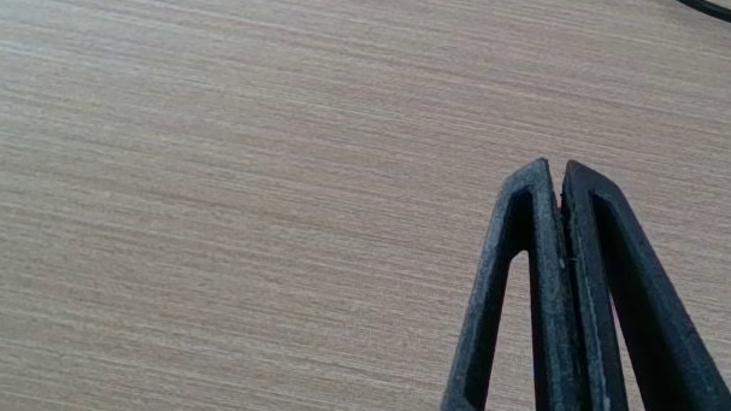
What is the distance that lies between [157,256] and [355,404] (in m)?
0.073

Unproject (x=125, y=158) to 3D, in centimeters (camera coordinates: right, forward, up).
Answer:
(-7.3, 25.5, 1.4)

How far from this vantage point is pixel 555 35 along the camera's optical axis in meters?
0.286

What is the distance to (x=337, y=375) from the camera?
205 millimetres

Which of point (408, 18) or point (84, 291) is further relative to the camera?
point (408, 18)

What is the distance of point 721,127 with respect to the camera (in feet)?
0.841

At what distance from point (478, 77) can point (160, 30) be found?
0.114 meters

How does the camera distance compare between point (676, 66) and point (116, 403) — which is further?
point (676, 66)

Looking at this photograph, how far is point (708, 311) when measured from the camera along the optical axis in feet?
0.697

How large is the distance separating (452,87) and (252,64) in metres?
0.070

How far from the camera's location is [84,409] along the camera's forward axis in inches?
7.99

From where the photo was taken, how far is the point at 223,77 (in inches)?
10.86

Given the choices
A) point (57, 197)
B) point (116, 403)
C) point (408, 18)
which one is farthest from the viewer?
point (408, 18)

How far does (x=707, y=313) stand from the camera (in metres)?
0.213

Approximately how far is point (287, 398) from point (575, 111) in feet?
0.449

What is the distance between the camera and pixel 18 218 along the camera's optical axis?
9.52 inches

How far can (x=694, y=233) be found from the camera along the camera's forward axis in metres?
0.229

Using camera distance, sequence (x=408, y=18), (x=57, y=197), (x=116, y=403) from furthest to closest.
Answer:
(x=408, y=18)
(x=57, y=197)
(x=116, y=403)

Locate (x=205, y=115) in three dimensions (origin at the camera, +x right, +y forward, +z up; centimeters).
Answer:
(-5.1, 26.6, 3.0)

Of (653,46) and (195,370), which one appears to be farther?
(653,46)

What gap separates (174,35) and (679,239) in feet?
0.619

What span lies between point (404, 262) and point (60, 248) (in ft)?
0.316

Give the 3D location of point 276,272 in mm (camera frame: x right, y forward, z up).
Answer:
(-24, 226, -19)
